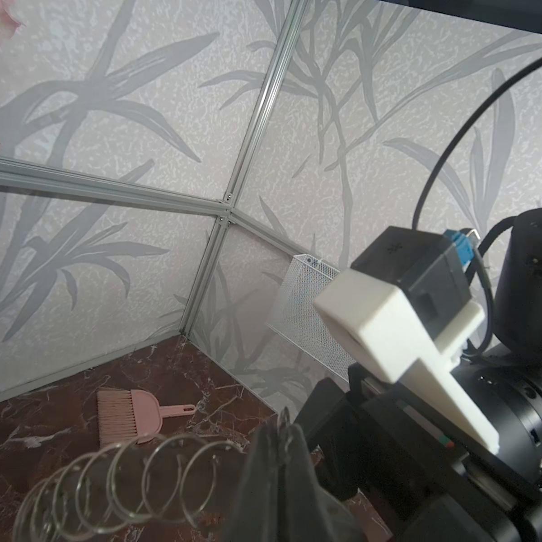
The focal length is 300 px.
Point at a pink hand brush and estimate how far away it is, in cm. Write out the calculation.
Position in the image: (128, 417)
Edge pixels: (97, 417), (193, 413)
Size in the image = √((193 - 97)² + (417 - 413)²) = 96 px
True size ≈ 18.8 cm
Distance from the camera = focal length × true size / size in the image = 300 × 18.8 / 96 = 58.8 cm
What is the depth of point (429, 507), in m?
0.107
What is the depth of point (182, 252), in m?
0.841
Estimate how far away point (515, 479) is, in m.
0.109
